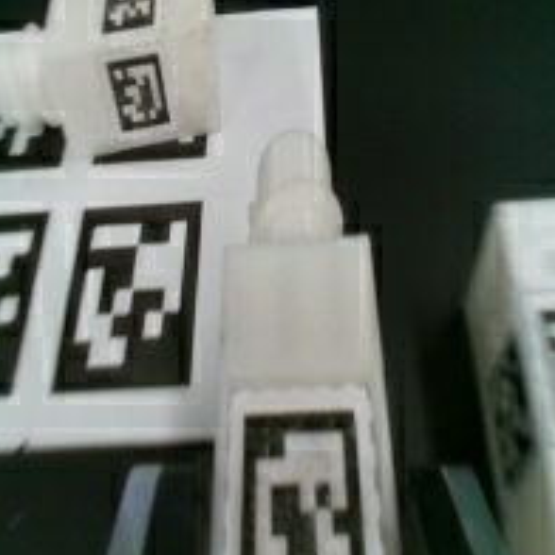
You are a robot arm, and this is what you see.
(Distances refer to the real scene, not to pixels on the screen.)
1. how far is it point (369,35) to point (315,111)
about 4.0 cm
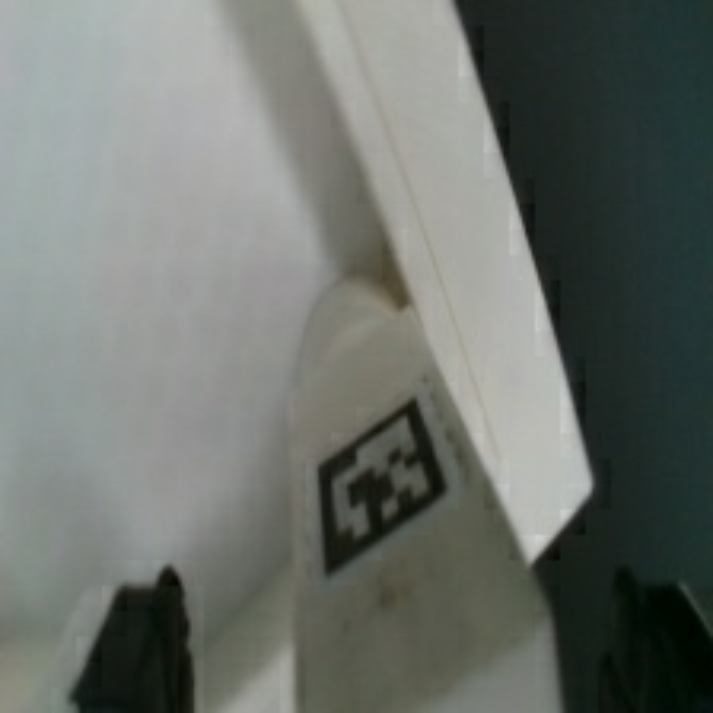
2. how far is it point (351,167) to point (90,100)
about 6.7 cm
